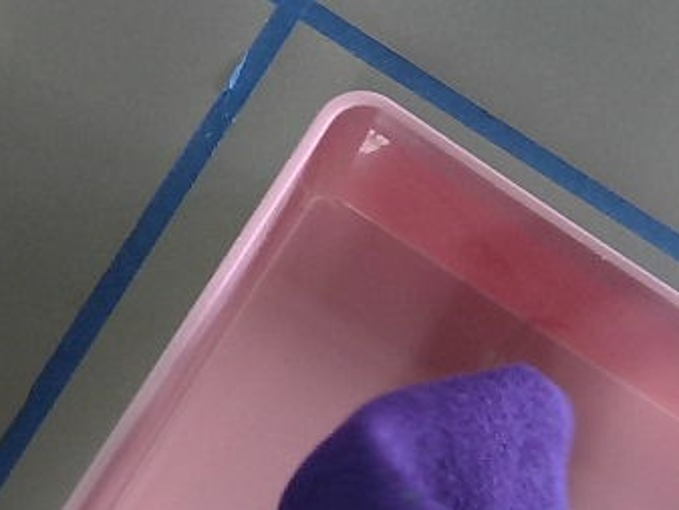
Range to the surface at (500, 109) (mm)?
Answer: 384 mm
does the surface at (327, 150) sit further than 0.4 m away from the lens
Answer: no
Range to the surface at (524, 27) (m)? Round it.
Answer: 0.39 m
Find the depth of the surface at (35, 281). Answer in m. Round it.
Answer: 0.35 m
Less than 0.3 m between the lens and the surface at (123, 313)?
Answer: no
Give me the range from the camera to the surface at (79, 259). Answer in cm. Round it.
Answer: 35 cm
